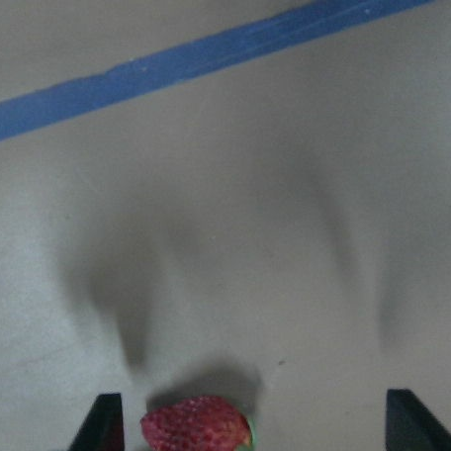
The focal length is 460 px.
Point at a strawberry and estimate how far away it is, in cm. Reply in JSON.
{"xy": [199, 435], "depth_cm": 14.9}
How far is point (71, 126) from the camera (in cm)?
13.7
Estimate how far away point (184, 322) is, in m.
0.160
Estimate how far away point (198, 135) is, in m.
0.143
